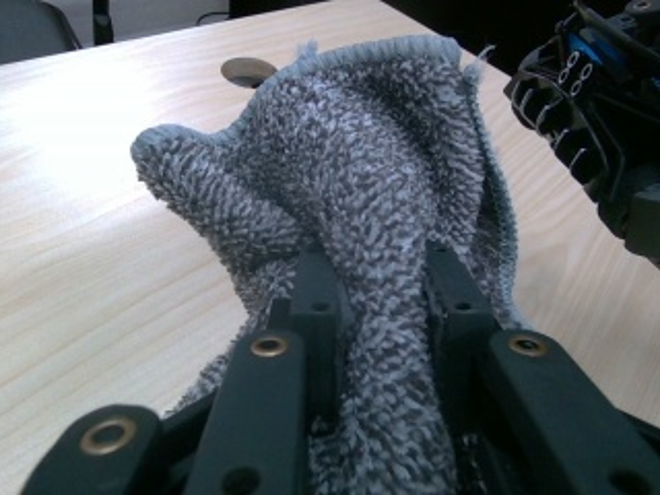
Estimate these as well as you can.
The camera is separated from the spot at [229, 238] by 10 centimeters.
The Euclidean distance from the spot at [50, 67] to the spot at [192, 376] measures 27 centimeters.
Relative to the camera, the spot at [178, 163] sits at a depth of 10 centimeters.
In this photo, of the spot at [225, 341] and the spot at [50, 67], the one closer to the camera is the spot at [225, 341].
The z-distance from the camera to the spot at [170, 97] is 33 centimeters.
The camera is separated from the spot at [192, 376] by 20 centimeters.
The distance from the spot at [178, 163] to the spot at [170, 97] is 26 centimeters.
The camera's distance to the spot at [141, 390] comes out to 20 centimeters.
